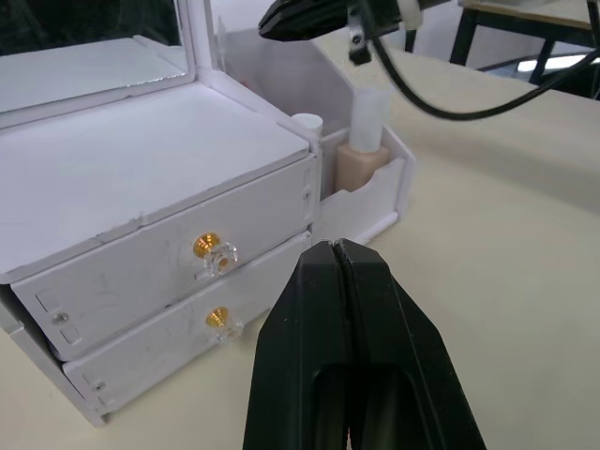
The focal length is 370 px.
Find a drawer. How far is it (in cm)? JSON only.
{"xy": [105, 291], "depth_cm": 15.6}
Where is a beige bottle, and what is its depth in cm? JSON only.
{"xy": [363, 155], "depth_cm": 29.1}
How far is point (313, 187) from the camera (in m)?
0.219
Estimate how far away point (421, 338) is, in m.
0.063
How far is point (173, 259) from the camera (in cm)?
17.2
